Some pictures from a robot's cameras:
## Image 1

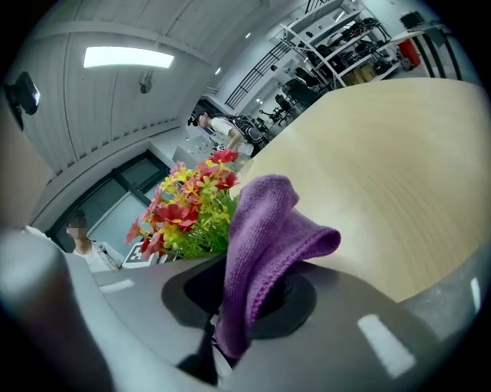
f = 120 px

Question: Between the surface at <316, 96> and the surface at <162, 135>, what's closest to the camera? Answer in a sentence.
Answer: Checking the surface at <316, 96> against the surface at <162, 135>, the one with less depth is the surface at <316, 96>.

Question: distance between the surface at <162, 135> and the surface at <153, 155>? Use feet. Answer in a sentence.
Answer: A string stretched from the surface at <162, 135> to the surface at <153, 155> would measure 1.9 feet.

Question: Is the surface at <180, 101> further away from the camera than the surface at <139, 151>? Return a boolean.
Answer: true

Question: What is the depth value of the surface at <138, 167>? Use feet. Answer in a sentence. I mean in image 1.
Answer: The estimated depth of the surface at <138, 167> from the camera is 7.1 feet.

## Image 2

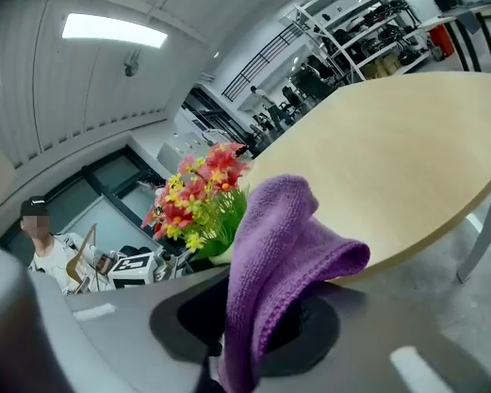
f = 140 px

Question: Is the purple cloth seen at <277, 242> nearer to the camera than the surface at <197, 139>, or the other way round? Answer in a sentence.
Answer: When the surface at <197, 139> and the purple cloth seen at <277, 242> are compared by distance to the camera, the closer is the purple cloth seen at <277, 242>.

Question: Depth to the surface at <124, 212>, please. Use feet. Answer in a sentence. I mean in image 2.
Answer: The range from the camera to the surface at <124, 212> is 6.1 feet.

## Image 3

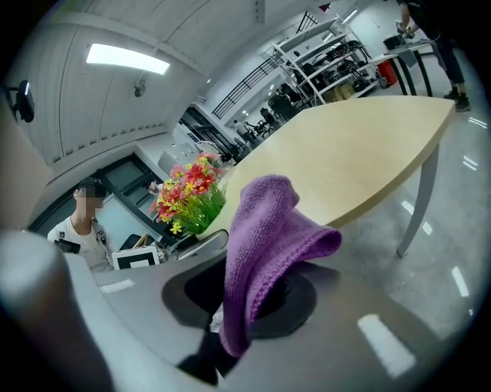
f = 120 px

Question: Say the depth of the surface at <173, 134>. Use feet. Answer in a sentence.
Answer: The range from the camera to the surface at <173, 134> is 10.4 feet.

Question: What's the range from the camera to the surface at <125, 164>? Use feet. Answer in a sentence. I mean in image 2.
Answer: In camera coordinates, the surface at <125, 164> has a depth of 7.5 feet.

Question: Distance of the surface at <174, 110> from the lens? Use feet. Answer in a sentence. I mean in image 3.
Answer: From where the picture was taken, the surface at <174, 110> is about 8.7 feet away.

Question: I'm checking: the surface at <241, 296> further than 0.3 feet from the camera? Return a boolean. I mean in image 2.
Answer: false

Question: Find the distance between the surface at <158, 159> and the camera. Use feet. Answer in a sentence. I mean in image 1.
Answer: The photo places the surface at <158, 159> at a depth of 8.0 feet.

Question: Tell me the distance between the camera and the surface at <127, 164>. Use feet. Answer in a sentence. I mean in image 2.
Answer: The photo places the surface at <127, 164> at a depth of 7.6 feet.

